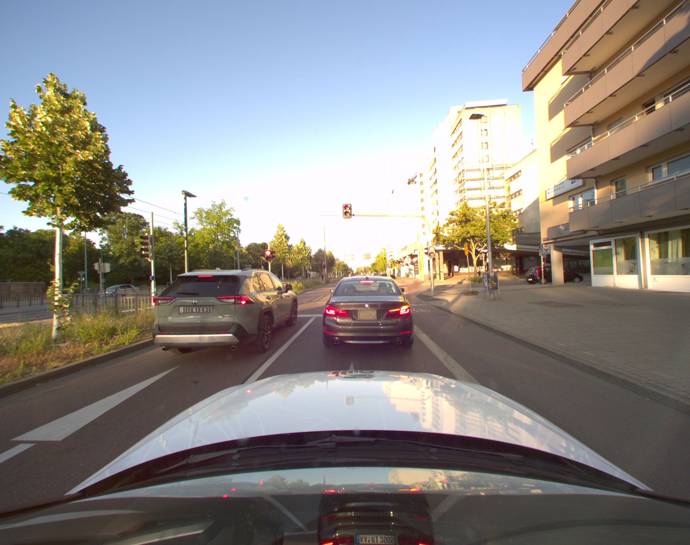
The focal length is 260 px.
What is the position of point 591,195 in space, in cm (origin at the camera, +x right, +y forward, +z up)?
(1358, 1413, 422)

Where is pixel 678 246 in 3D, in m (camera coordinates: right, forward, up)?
(13.94, 10.65, 1.09)

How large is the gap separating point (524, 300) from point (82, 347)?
13810mm

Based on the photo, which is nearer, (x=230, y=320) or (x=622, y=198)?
(x=230, y=320)

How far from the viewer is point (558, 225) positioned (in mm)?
16205

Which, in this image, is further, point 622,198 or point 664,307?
point 622,198

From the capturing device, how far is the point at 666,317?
615cm

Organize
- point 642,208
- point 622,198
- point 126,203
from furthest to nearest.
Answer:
1. point 622,198
2. point 642,208
3. point 126,203

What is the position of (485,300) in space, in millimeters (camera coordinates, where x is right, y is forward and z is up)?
(6361, 11670, -1245)

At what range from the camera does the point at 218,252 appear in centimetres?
3637

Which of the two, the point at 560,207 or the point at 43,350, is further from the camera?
the point at 560,207

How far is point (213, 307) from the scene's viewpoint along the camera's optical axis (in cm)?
447

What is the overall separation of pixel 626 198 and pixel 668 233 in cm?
279

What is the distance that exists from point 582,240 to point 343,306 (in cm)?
1738

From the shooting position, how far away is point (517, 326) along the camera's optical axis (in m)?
6.34

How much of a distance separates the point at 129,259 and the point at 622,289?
6849 cm

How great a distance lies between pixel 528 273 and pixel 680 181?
46.6ft

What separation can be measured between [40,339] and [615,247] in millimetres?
21642

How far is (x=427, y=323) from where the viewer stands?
782 centimetres

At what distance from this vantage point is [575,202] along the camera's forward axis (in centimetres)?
1543

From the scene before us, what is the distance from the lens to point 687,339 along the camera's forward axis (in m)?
4.46

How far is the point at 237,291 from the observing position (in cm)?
452

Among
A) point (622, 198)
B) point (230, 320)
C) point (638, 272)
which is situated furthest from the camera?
point (638, 272)
